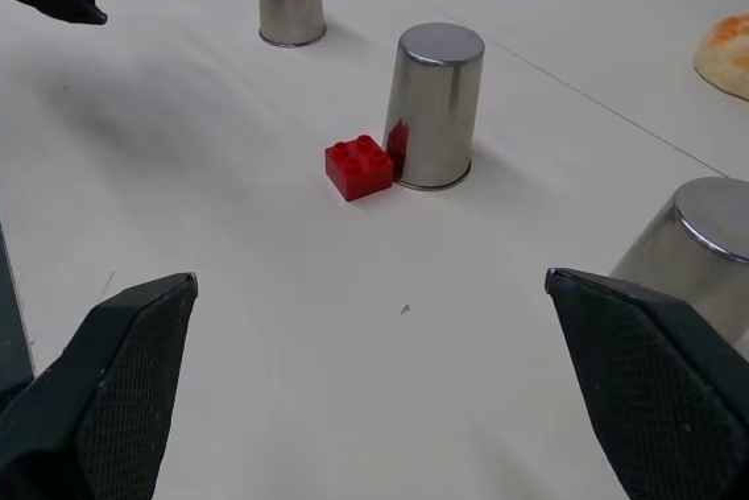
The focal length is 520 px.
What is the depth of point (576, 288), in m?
0.093
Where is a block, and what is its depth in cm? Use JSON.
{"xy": [359, 168], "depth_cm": 29.8}
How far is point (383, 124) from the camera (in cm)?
35.6
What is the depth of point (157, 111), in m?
0.370
